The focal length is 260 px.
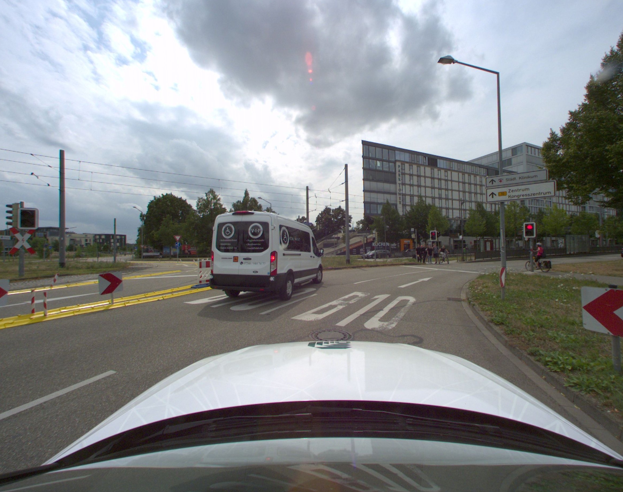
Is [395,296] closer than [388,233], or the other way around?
[395,296]

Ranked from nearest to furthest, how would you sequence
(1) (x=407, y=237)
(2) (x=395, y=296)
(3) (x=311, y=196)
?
(2) (x=395, y=296), (3) (x=311, y=196), (1) (x=407, y=237)

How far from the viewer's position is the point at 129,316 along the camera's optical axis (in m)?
6.36

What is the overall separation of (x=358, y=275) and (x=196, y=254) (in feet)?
201

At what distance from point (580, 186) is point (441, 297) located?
14.9 meters

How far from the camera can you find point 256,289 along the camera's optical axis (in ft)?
22.1

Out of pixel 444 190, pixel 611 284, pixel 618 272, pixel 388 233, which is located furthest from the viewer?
pixel 444 190

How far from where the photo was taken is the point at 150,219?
64.1 meters

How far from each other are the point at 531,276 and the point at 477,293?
8.21 m

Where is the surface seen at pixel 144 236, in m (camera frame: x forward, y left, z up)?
(68.29, 41.92, 2.44)

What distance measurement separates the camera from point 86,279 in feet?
43.1

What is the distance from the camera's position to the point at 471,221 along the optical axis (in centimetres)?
4530

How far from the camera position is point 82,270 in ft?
65.9

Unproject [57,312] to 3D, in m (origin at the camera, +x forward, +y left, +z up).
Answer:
(6.22, 5.68, -1.48)

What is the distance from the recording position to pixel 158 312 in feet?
21.7

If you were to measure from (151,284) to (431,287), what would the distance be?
1156cm

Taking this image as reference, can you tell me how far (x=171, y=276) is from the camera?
1481 cm

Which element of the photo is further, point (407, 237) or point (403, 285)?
point (407, 237)

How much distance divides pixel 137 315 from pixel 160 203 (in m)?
67.6

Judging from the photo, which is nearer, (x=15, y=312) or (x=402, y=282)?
(x=15, y=312)

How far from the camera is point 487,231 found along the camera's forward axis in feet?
201

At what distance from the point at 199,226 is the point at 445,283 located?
150ft

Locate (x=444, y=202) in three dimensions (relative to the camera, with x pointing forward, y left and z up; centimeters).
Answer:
(7633, -4044, 1288)
